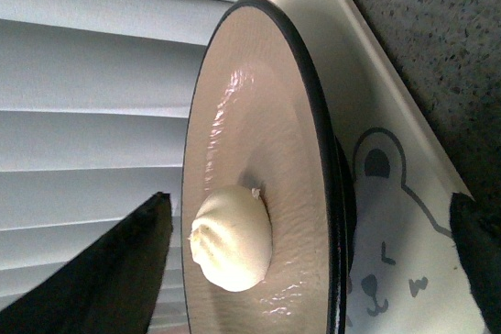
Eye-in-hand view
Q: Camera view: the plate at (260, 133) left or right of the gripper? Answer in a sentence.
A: Relative to the gripper, the plate at (260, 133) is on the left.
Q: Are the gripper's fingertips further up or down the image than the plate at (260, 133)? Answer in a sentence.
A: The gripper's fingertips are further down in the image.
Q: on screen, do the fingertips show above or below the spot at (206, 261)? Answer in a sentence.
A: In the image, the fingertips are above the spot at (206, 261).
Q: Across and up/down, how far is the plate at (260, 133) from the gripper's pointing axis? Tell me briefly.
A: Move the gripper 1.5cm to the left and 4.5cm down.
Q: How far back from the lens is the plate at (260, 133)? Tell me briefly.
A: The depth of the plate at (260, 133) is 21.8cm.
